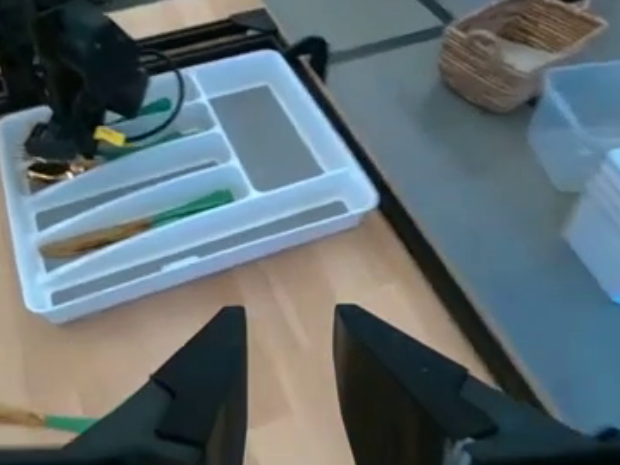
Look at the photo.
Q1. The point at (574, 302): how much farther than the point at (431, 455), in m?
A1. About 1.62 metres

Q2. Which sits further from the lens, the point at (393, 452) or the point at (407, 116)?
A2. The point at (407, 116)

Q3. Which is closer: the point at (472, 55), the point at (403, 54)?
A3. The point at (472, 55)

Q4. Estimate how far the point at (472, 55) lies from the point at (393, 452) in the physical scene. Measure in m.
A4. About 2.14 metres

Q5. Distance of the point at (426, 150) from the lens, in m?
A5. About 2.03 metres

